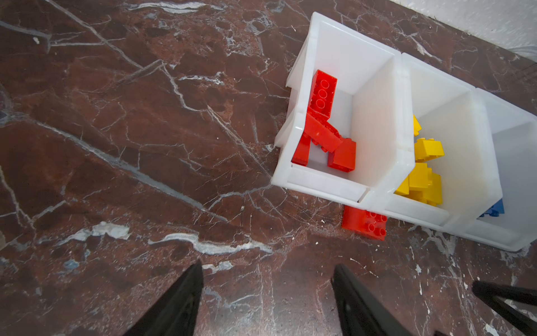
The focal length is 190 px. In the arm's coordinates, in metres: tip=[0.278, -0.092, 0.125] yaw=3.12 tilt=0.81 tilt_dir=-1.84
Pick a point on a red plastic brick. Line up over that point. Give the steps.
Red plastic brick: at (364, 222)
Spot straight below the gripper: (237, 252)
Offset right in the image: about 0.149 m
Offset up in the image: about 0.029 m
Image right, in the arm's axes = (cos(yaw), sin(yaw)) = (cos(3.12), sin(3.12)) = (-1.000, 0.022)
Image up, in the arm's axes = (-sin(yaw), cos(yaw)) = (-0.022, -1.000)
Move = offset right * image right + offset up * image up = 0.149 * (-1.000, 0.022) + 0.029 * (-0.022, -1.000) = (-0.150, -0.026) m
New position = tip + move = (0.278, -0.092) + (-0.150, -0.026) = (0.128, -0.118) m
Length of the move = sqrt((-0.150)^2 + (-0.026)^2) = 0.152 m
Lined up already (within 0.02 m)? 0.152 >= 0.02, so no
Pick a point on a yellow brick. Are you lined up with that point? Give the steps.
Yellow brick: at (428, 149)
Spot straight below the gripper: (237, 252)
Offset right in the image: about 0.233 m
Offset up in the image: about 0.112 m
Image right, in the arm's axes = (cos(yaw), sin(yaw)) = (cos(3.12), sin(3.12)) = (-1.000, 0.022)
Image up, in the arm's axes = (-sin(yaw), cos(yaw)) = (-0.022, -1.000)
Move = offset right * image right + offset up * image up = 0.233 * (-1.000, 0.022) + 0.112 * (-0.022, -1.000) = (-0.235, -0.107) m
New position = tip + move = (0.278, -0.092) + (-0.235, -0.107) = (0.043, -0.199) m
Length of the move = sqrt((-0.235)^2 + (-0.107)^2) = 0.258 m
Lined up (within 0.02 m)? 0.258 >= 0.02, so no
